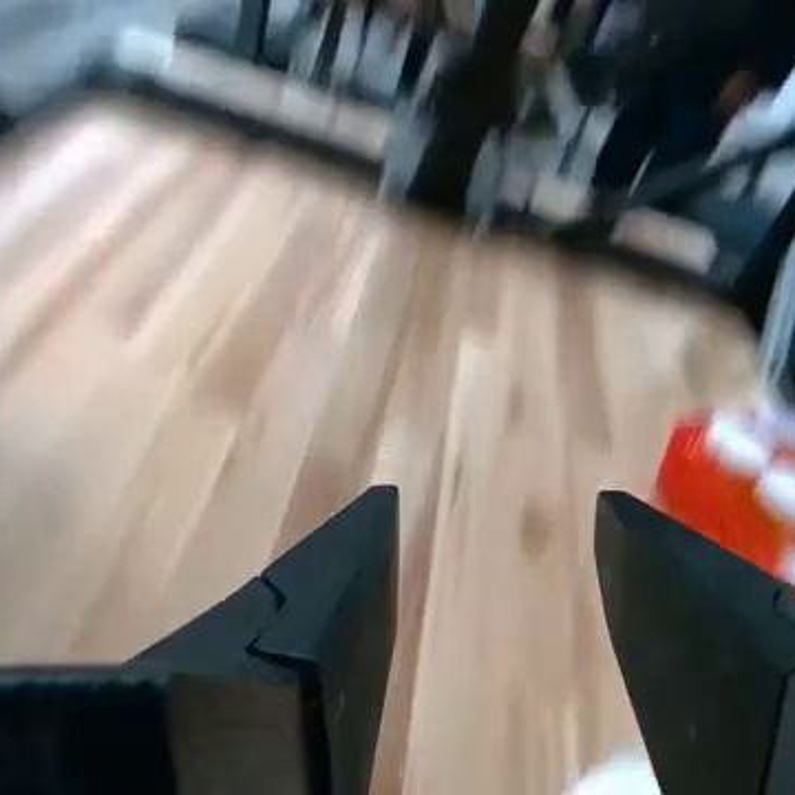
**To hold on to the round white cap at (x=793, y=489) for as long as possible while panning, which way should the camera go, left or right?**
right

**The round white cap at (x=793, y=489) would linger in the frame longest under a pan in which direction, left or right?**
right

